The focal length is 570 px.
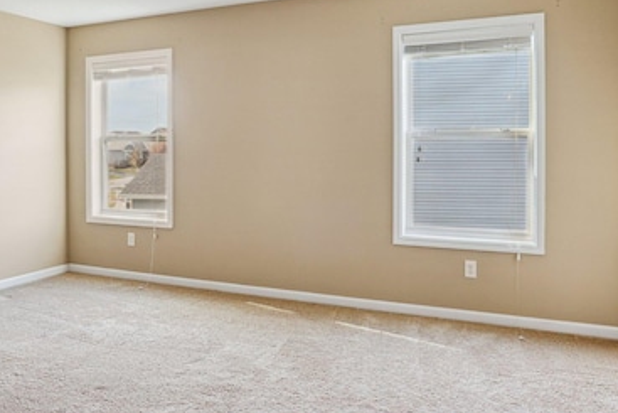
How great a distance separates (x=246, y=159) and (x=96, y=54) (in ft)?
6.42

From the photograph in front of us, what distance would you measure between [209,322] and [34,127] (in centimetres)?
268

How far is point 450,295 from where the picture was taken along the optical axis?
4.41m

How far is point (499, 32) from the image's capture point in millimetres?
4156

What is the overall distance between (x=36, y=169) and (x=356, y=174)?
3.06m

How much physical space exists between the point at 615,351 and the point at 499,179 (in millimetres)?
1283

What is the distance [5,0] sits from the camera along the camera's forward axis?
4428 millimetres

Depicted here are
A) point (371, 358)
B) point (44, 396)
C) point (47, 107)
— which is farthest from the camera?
point (47, 107)

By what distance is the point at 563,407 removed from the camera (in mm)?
3003

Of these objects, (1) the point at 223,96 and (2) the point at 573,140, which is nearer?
(2) the point at 573,140

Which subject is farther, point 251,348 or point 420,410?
point 251,348

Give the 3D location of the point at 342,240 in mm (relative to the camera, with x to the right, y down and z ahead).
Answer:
(252, 262, 4646)

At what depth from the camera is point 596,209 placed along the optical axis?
13.3 feet

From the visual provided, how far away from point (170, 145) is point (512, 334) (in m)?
3.15

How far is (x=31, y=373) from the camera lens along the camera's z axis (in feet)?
10.2

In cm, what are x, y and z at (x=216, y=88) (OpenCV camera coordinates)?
(-82, -104, 495)

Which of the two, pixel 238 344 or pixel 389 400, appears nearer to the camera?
pixel 389 400

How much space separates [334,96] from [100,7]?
2200 mm

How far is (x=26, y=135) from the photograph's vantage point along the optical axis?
16.8 ft

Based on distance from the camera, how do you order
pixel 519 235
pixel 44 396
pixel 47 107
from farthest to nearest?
pixel 47 107 → pixel 519 235 → pixel 44 396

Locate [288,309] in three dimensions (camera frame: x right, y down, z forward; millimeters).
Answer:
(-171, 799, 4554)

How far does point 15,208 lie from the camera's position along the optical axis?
5046 mm

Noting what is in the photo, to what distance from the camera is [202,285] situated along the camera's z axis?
202 inches
